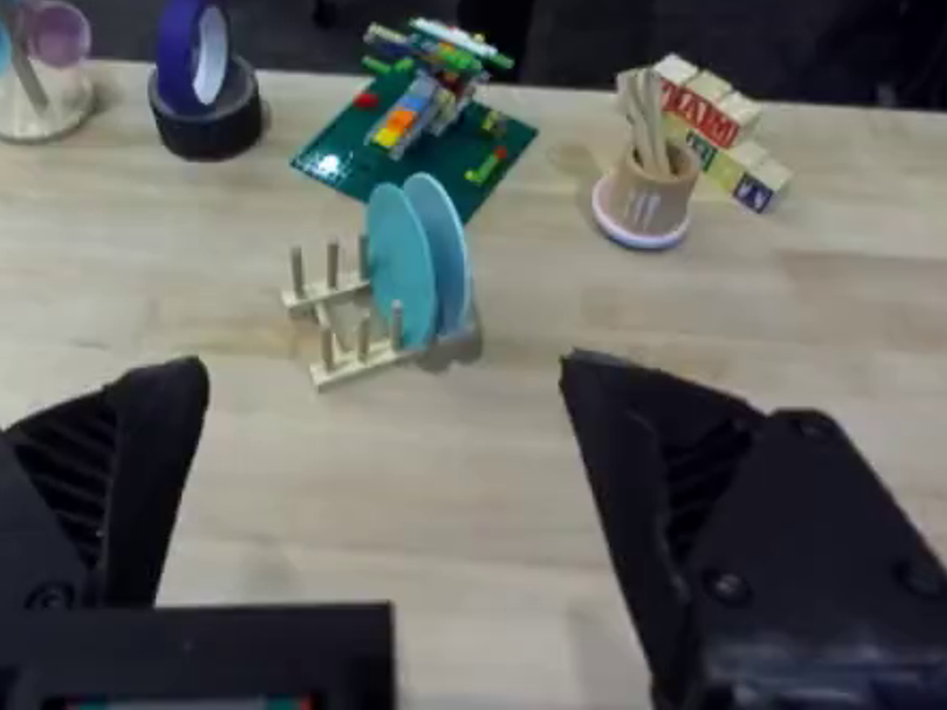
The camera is twenty inches above the table.
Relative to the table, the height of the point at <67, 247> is zero inches.
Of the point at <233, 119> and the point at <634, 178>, the point at <634, 178> is higher.
